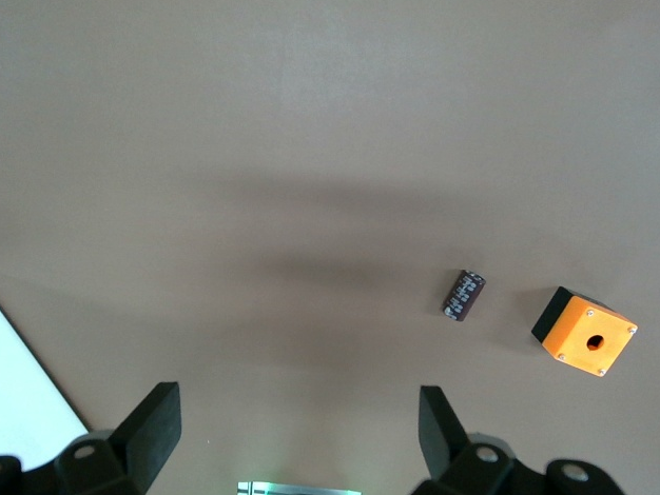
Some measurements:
What's the depth to the point at (10, 220)?
514 mm
In this photo, does the point at (465, 86) lie less than 840 mm from the point the shot was taken from? Return a boolean.
true
Range to the point at (12, 345)?
553 mm
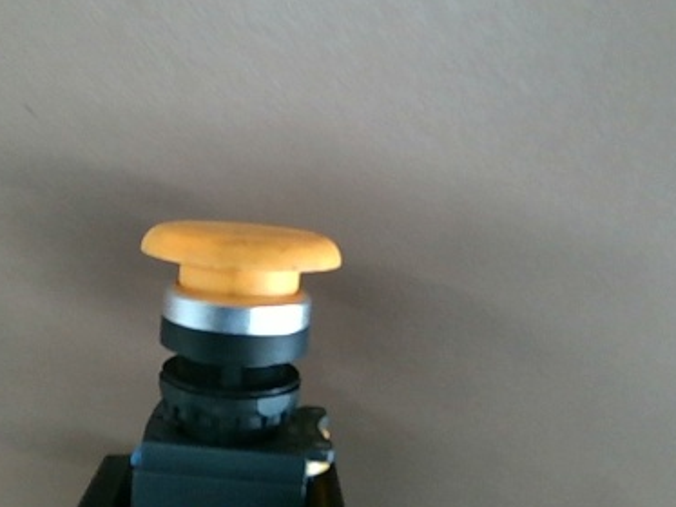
What's the depth to the point at (58, 95)?
165 mm
In this photo, does the point at (637, 113) lie less than 400 mm from the point the shot was taken from? Return a boolean.
true
Range to the point at (379, 22)?
165 mm
